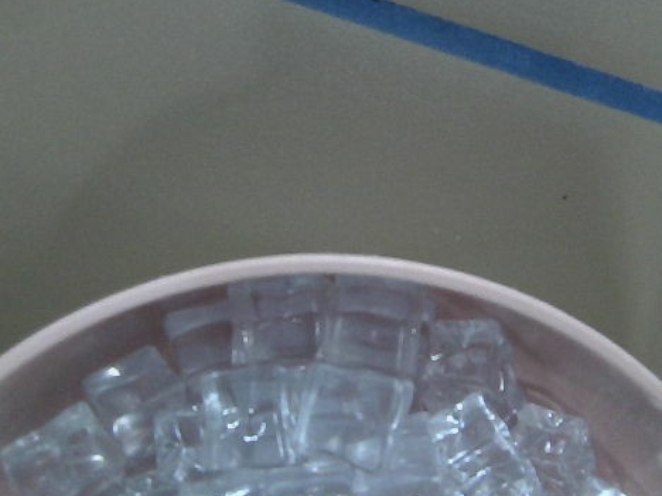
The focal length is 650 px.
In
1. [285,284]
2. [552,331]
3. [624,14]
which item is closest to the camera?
[552,331]

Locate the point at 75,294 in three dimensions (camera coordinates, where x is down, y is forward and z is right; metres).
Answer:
(0.016, 0.221, -0.085)

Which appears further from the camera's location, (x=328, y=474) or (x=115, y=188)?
(x=115, y=188)

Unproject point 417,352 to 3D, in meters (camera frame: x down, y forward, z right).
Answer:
(0.027, 0.171, 0.023)

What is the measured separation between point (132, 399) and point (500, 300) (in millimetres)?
107

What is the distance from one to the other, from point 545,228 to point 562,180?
0.017 meters

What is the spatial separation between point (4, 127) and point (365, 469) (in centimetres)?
15.5

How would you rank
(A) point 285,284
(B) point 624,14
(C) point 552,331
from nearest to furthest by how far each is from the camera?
(C) point 552,331 < (A) point 285,284 < (B) point 624,14

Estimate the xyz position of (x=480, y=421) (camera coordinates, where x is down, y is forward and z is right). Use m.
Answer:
(0.046, 0.175, 0.039)

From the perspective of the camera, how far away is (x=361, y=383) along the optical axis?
16.4 centimetres

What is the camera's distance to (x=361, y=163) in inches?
8.46

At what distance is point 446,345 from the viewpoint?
0.579 feet

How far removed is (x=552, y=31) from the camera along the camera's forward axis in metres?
0.208

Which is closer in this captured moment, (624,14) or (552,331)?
(552,331)

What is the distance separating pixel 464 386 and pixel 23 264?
0.485 ft

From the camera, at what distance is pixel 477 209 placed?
21.9 centimetres

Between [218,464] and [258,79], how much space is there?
117mm

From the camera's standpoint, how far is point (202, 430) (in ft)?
0.559

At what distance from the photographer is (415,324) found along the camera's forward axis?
0.165 metres

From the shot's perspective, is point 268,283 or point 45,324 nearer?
point 268,283

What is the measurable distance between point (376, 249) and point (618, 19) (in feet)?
0.358

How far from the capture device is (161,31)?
206mm

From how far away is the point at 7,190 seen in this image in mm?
215
